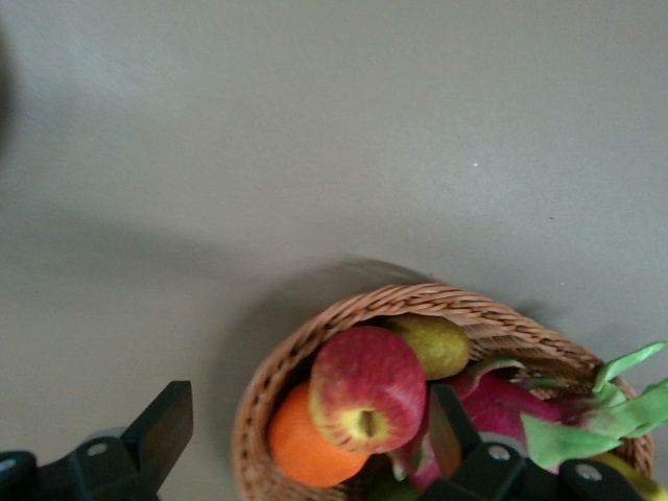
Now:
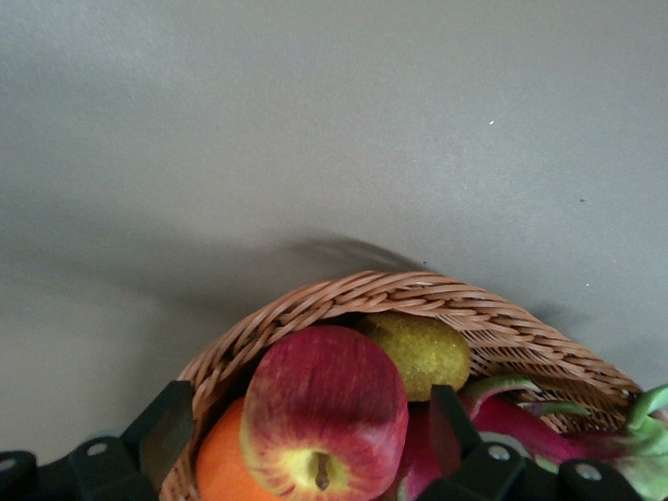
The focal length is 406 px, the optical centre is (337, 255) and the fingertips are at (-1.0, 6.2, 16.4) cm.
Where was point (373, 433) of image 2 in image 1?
[403, 394]
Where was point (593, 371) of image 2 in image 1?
[563, 350]
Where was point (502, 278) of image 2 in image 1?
[493, 282]
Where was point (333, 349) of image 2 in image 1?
[371, 341]
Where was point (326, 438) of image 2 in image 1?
[372, 399]
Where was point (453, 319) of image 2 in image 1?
[454, 317]
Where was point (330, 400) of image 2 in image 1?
[373, 374]
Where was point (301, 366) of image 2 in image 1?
[350, 354]
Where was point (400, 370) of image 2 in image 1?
[417, 355]
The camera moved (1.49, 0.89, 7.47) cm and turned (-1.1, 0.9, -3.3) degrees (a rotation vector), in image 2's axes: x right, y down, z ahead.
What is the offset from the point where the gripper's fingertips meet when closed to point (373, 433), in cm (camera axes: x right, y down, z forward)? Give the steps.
In image 1: (403, 394)
Lens distortion: small
Corrected for the turn = (403, 394) rotated by (1.1, -0.9, 3.3) degrees = (388, 388)
Parallax in y = 388 - 433 = -45 px
Pixels from centre = 388 - 255 = 133 px
Depth = (focal length * move down - pixels from centre * move ahead) / parallax = (406 * 0.89 - 133 * 7.47) / (-45) = (361.34 - 993.51) / (-45) = -632.17 / (-45) = 14.0 cm
Right of the camera = (x - centre x) * depth / focal length = (373 - 337) * 14.0 / 406 = 1.2 cm
Down from the camera = (y - centre y) * depth / focal length = (433 - 255) * 14.0 / 406 = 6.1 cm
From the fingertips = (right, down, depth) - fingertips = (1.2, 6.1, 14.0) - (-1.0, 6.2, 16.4) = (2.2, -0.1, -2.4) cm
Between the fingers? maybe
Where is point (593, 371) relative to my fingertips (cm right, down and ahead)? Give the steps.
In image 1: (563, 350)
Lens distortion: small
Corrected for the turn = (563, 350) rotated by (1.1, -0.9, 3.3) degrees = (548, 354)
Parallax in x = 548 - 593 = -45 px
Pixels from centre = 548 - 337 = 211 px
Depth = (focal length * move right - pixels from centre * move ahead) / parallax = (406 * 1.49 - 211 * 7.47) / (-45) = (604.94 - 1576.17) / (-45) = -971.23 / (-45) = 21.6 cm
Right of the camera: about 13.8 cm
Down from the camera: about 6.3 cm
From the fingertips = (right, down, depth) - fingertips = (13.8, 6.3, 21.6) - (-1.0, 6.2, 16.4) = (14.8, 0.1, 5.2) cm
Between the fingers? no
